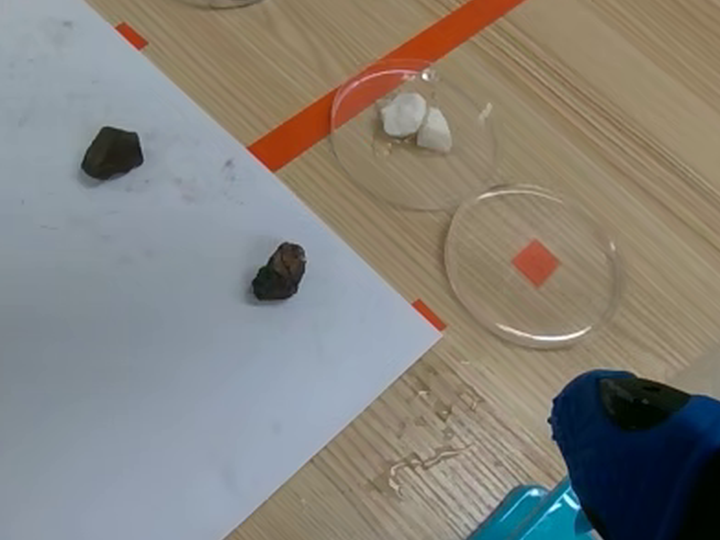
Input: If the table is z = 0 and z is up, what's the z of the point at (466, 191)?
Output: Its height is 0.0 cm.
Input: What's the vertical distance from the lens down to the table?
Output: It's 29.9 cm up.
